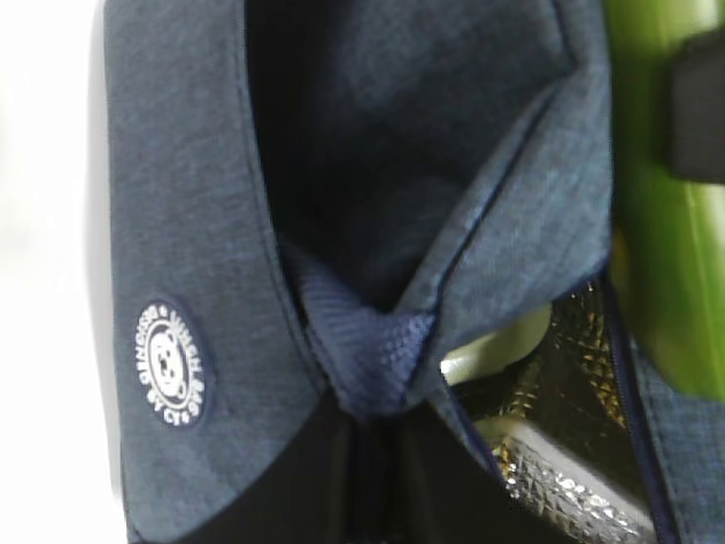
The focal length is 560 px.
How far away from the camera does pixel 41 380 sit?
21.8 centimetres

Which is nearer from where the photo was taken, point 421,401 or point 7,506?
point 421,401

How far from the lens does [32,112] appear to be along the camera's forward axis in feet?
0.734

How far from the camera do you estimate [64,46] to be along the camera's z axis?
0.231m

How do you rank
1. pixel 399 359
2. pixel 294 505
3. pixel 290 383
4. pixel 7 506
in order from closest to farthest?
pixel 294 505
pixel 399 359
pixel 290 383
pixel 7 506

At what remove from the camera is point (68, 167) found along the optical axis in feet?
0.748

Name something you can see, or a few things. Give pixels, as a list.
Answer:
- lunch box lid (499, 346)

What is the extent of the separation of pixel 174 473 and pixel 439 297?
0.096 meters

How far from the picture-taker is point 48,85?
0.227 m

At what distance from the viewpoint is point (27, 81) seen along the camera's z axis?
0.224 metres

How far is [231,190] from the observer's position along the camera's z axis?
0.433ft

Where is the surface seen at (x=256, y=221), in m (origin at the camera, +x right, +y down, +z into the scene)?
(-0.024, -0.011, 0.127)

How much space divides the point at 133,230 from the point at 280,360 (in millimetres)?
66

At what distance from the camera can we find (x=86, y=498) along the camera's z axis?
0.726 feet

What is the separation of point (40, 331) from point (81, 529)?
7.7 centimetres

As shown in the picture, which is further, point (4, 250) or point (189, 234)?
point (4, 250)

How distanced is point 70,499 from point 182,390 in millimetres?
112

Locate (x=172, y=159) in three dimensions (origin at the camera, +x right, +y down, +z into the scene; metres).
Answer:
(-0.049, -0.029, 0.145)
